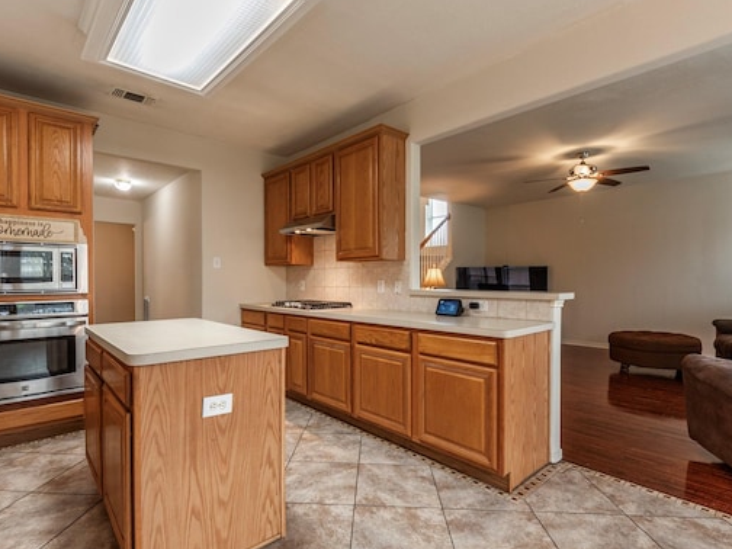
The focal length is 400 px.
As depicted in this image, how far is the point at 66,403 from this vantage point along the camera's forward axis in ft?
9.10

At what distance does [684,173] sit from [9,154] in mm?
7771

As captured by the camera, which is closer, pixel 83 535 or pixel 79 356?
pixel 83 535

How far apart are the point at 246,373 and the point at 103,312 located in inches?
228

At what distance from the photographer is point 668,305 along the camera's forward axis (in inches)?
251

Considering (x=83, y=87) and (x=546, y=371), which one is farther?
(x=83, y=87)

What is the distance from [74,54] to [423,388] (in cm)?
315

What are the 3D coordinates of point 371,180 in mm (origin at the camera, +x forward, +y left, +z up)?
(3285, -29, 760)

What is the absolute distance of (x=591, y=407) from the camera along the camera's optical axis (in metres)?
3.72

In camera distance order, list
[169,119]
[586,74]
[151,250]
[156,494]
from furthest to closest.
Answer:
[151,250] > [169,119] > [586,74] > [156,494]

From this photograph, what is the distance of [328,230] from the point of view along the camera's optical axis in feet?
12.1

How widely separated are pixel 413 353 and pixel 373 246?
1027mm

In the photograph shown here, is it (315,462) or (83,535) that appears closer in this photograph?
(83,535)

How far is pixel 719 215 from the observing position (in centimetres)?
600

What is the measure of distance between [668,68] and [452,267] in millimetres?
5428

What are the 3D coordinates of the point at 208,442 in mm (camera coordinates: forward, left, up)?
(1492, 611, -647)

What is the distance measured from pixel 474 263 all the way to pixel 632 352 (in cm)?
387

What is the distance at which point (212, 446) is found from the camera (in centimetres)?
150

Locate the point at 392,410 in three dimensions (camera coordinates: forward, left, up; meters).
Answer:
(2.73, -0.17, -0.93)

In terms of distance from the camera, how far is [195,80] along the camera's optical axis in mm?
2468

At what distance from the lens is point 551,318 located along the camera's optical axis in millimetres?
2511

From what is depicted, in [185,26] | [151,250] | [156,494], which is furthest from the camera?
[151,250]

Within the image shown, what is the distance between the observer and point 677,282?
248 inches
